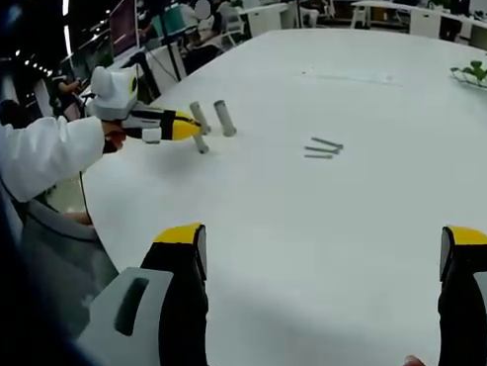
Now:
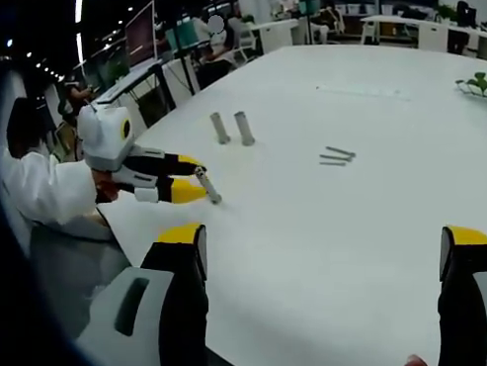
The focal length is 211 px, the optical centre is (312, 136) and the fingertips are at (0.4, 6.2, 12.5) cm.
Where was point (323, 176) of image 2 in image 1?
[310, 169]
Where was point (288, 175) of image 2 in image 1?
[272, 169]
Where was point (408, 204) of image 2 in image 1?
[401, 201]
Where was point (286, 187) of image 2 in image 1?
[270, 182]
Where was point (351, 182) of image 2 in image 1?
[339, 175]
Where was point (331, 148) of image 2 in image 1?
[317, 140]
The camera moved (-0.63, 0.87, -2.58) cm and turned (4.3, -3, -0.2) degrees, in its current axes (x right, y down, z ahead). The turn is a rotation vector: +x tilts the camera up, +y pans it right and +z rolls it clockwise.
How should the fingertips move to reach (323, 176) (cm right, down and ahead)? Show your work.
In image 1: (310, 169)
Lens distortion: small
Without the rotation = (310, 169) rotated by (-4.3, 3, 0.2) degrees = (321, 185)
Disparity in y = 185 - 176 = 9 px, too small to triangulate
Depth by eye ≈ 30.6 cm
Right of the camera = (x - centre x) * depth / focal length = (323 - 312) * 30.6 / 211 = 1.6 cm
Down from the camera = (y - centre y) * depth / focal length = (176 - 136) * 30.6 / 211 = 5.8 cm
From the fingertips = (right, down, depth) - fingertips = (1.6, 5.8, 30.6) - (0.4, 6.2, 12.5) = (1.2, -0.4, 18.1) cm
Between the fingers? no
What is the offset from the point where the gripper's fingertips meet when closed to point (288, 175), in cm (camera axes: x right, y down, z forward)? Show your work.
In image 1: (272, 169)
Lens distortion: small
Without the rotation = (272, 169) rotated by (-4.3, 3, 0.2) degrees = (283, 185)
Disparity in y = 185 - 175 = 10 px
Pixels from centre = 185 - 136 = 49 px
Depth = (focal length * move down - pixels from centre * move ahead) / disparity = (211 * 0.87 - 49 * (-2.58)) / 10 = (183.57 - (-126.42)) / 10 = 309.99 / 10 = 31.0 cm
Right of the camera = (x - centre x) * depth / focal length = (288 - 312) * 31.0 / 211 = -3.5 cm
Down from the camera = (y - centre y) * depth / focal length = (175 - 136) * 31.0 / 211 = 5.7 cm
From the fingertips = (right, down, depth) - fingertips = (-3.5, 5.7, 31.0) - (0.4, 6.2, 12.5) = (-3.9, -0.5, 18.5) cm
Between the fingers? no
